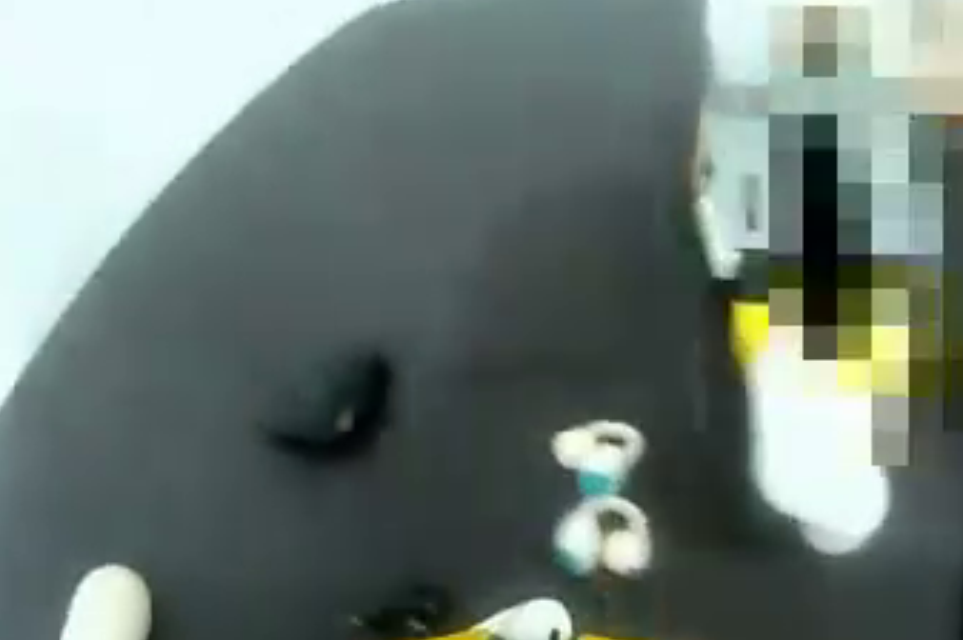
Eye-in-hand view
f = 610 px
How far does the camera sit from the earphone located at (590, 547)? Answer in a sentence. Answer: Measured from the camera, the earphone located at (590, 547) is 17.6 cm away.
Would you mind estimating how wide the earphone located at (590, 547) is? Answer in a sentence. Answer: The true width of the earphone located at (590, 547) is 3.0 cm.
